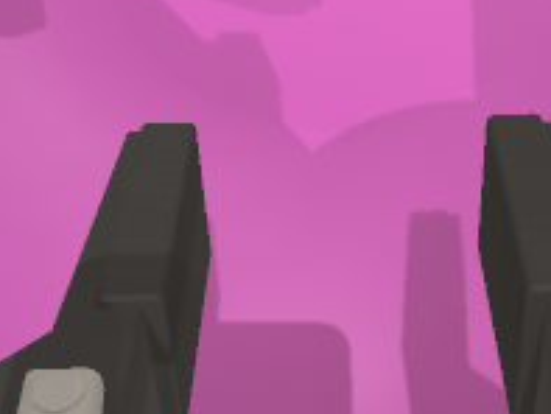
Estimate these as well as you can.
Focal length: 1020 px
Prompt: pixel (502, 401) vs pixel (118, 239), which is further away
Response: pixel (502, 401)

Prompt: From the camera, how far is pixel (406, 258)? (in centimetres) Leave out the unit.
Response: 19.8

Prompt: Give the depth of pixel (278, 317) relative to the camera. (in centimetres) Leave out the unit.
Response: 20.0

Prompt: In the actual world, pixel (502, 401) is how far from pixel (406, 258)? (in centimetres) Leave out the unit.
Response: 3.2

